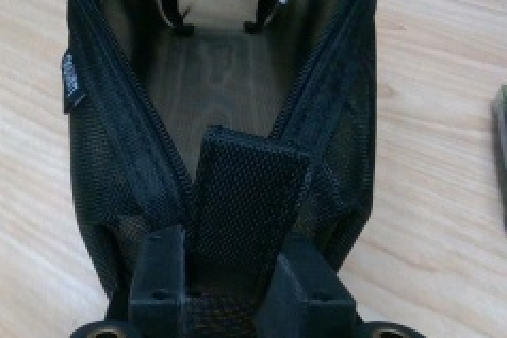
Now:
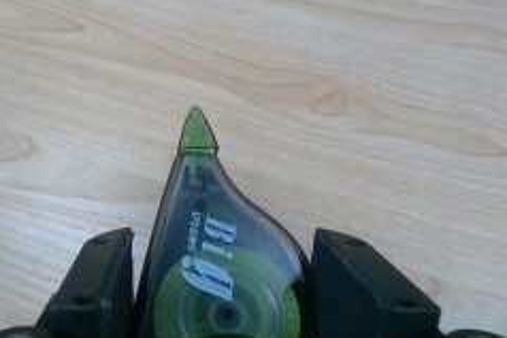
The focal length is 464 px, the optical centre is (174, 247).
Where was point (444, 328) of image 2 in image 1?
on the gripper
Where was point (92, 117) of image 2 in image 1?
[430, 80]
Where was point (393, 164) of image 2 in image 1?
out of view
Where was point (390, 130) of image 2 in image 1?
out of view
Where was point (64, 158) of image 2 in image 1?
[418, 100]
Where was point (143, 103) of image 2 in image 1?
[467, 76]
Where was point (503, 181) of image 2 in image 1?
out of view
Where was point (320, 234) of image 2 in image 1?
on the gripper
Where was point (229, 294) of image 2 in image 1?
out of view
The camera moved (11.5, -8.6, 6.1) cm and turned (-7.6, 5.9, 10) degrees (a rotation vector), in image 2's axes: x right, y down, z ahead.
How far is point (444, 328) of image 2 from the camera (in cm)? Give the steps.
In image 1: it moves with the camera, so can't triangulate
Depth by eye ≈ 12.3 cm
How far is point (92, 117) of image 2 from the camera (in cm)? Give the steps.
In image 1: (430, 80)
Lens distortion: small
Corrected for the turn = (430, 80) rotated by (7.6, -5.9, -10) degrees = (347, -23)
Disparity in x = 347 - 92 = 255 px
Pixels from centre = 347 - 174 = 173 px
Depth = (focal length × move right - pixels from centre × move ahead) / disparity = (464 × 11.5 - 173 × 6.1) / 255 = (5336 - 1055.3) / 255 = 4280.7 / 255 = 16.8 cm
